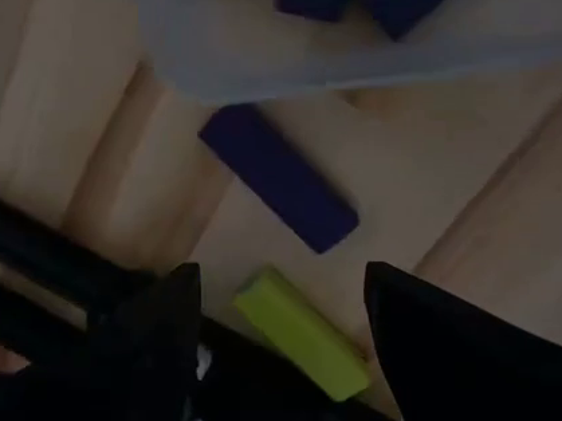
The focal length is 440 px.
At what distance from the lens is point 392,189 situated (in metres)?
0.19

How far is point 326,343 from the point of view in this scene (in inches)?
8.37

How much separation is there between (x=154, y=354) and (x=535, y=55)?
171 mm

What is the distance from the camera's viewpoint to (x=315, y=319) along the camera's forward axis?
21.2 centimetres

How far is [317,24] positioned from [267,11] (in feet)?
0.07

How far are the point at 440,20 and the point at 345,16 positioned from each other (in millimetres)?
35

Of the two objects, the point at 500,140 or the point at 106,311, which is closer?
the point at 500,140

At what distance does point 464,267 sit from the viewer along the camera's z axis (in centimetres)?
20.3

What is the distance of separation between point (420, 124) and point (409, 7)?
1.87 inches

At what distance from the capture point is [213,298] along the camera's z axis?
22.4cm

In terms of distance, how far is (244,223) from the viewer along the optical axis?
0.674ft

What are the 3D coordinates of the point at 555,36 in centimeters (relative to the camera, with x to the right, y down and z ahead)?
(9.9, -6.3, 16.5)

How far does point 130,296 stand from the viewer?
210mm

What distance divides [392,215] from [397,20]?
3.21 inches

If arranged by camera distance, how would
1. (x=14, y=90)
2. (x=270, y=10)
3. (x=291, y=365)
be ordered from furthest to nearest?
1. (x=291, y=365)
2. (x=14, y=90)
3. (x=270, y=10)

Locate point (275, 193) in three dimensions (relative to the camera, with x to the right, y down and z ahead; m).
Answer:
(-0.003, -0.007, 0.185)

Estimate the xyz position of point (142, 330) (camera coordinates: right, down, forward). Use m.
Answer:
(-0.022, 0.019, 0.068)

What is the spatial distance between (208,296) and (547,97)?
0.566 feet

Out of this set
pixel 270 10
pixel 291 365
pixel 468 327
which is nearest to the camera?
pixel 468 327

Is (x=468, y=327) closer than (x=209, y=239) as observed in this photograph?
Yes

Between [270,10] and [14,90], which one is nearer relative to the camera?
[270,10]

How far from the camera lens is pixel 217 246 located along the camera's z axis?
0.21 m

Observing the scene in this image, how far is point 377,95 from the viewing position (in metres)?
0.18
